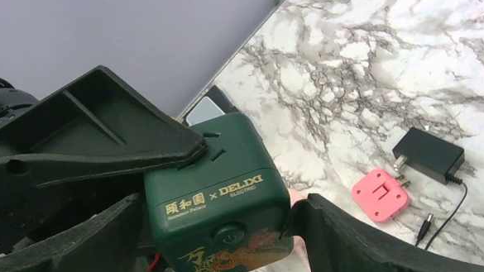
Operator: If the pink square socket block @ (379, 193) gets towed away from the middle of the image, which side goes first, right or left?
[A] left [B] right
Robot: B
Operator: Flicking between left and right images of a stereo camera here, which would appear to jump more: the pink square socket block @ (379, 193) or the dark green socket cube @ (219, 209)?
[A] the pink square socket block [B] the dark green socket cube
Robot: B
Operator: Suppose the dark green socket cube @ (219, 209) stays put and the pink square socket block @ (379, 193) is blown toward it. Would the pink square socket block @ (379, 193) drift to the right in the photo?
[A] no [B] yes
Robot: A
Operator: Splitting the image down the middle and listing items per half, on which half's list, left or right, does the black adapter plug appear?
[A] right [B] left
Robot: A
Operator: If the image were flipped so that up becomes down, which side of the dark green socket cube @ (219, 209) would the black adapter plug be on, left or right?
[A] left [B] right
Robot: B
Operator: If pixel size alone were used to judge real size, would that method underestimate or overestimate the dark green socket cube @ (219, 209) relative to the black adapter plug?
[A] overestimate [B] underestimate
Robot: A
